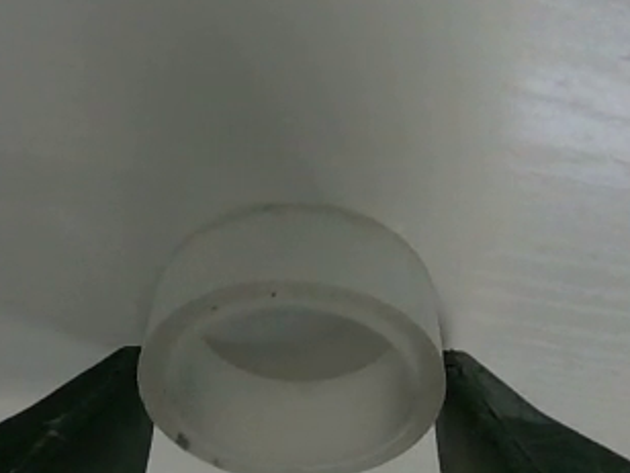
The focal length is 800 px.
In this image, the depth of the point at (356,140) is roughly 118 mm.
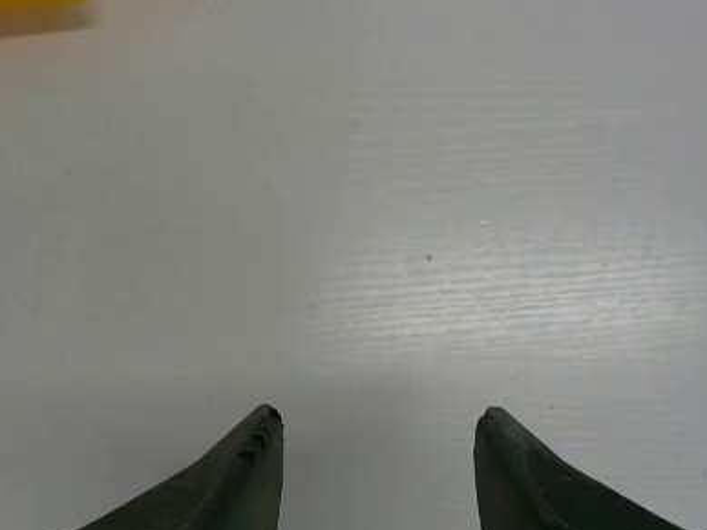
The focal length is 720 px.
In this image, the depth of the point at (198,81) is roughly 330 mm.
